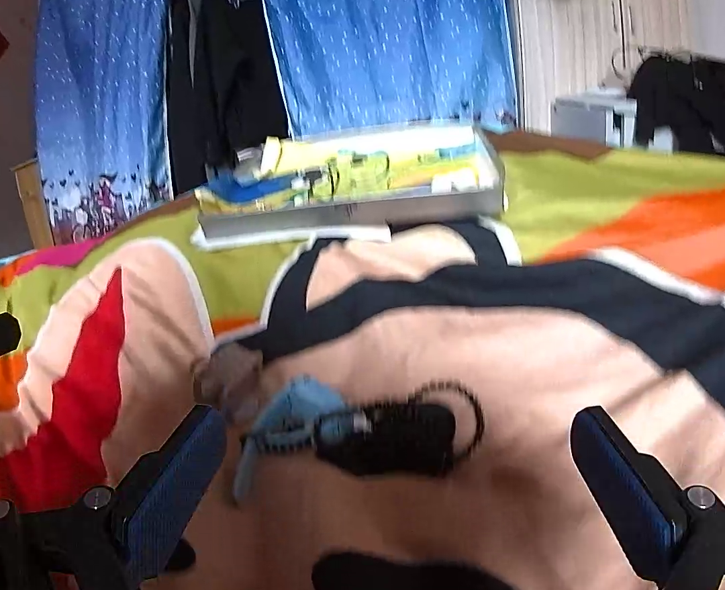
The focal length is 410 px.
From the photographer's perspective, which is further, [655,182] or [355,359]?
[655,182]

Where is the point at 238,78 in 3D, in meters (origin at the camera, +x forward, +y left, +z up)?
(1.074, 0.382, 0.641)

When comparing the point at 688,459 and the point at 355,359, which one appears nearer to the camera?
the point at 688,459

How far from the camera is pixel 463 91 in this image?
99.1 cm

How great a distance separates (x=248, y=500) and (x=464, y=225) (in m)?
0.33

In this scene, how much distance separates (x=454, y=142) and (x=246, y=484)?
0.54m

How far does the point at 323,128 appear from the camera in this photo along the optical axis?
3.600 ft

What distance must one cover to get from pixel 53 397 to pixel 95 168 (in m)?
1.17

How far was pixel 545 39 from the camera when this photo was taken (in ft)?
3.16

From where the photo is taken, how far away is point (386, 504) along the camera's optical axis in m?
0.22

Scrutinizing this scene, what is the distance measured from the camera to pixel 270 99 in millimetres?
1143

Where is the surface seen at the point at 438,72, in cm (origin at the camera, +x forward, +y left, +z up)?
(98.0, -19.2, 59.6)

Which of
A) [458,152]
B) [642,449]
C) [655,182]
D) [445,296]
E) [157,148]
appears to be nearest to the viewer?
[642,449]

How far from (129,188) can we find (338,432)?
4.187ft

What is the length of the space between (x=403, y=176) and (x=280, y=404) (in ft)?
1.12

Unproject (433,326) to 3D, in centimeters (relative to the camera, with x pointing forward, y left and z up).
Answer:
(33.4, -5.8, -2.6)

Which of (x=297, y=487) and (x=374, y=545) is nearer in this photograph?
(x=374, y=545)

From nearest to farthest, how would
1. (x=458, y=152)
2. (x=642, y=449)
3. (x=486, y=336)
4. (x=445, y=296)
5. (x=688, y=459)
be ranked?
(x=688, y=459), (x=642, y=449), (x=486, y=336), (x=445, y=296), (x=458, y=152)

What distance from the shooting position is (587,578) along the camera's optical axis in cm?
13.7

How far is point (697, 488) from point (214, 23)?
4.493 ft

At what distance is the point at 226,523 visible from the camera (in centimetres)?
21.3

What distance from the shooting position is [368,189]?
0.50m

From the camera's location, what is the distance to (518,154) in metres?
0.53
